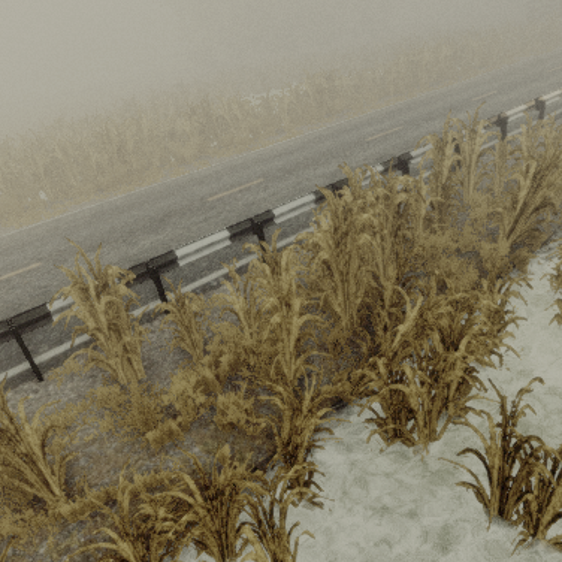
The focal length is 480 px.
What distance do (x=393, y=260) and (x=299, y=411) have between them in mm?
3991

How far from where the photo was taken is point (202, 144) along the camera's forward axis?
61.4ft

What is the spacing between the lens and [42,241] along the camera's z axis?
11.6 m

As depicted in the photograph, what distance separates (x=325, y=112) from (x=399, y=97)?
356cm

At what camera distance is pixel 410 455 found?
5228mm

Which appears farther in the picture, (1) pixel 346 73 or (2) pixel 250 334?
(1) pixel 346 73

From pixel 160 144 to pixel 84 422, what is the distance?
15840 mm

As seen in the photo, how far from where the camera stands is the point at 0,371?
697 cm

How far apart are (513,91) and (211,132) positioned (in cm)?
1183

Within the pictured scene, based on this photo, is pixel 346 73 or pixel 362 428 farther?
pixel 346 73

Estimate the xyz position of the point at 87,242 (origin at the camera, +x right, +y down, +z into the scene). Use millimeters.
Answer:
(-4257, -816, 10907)

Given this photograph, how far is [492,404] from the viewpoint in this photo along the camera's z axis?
18.7ft

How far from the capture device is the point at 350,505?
4.79 metres

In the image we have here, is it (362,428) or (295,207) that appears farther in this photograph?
(295,207)

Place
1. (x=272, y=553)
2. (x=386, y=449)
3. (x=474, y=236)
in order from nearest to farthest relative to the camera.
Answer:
(x=272, y=553) < (x=386, y=449) < (x=474, y=236)

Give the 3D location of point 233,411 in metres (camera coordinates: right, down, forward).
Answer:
(-0.48, 1.38, 4.98)

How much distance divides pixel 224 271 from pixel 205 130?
39.2 ft

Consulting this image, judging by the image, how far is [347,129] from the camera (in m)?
17.3

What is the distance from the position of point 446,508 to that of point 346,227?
3.32 metres

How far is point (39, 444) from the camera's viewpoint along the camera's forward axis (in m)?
4.52

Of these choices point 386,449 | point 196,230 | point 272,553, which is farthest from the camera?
point 196,230

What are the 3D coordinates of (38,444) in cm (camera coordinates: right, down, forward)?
(-225, 153, 452)
